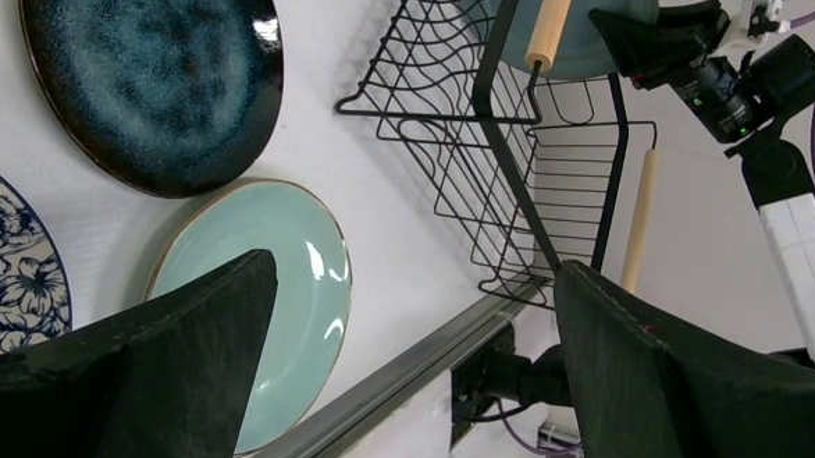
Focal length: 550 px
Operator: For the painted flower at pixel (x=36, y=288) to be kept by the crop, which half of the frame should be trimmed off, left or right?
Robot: right
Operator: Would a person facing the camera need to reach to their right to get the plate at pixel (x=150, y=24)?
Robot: yes
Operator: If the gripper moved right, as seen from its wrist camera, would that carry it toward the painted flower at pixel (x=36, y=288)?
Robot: no
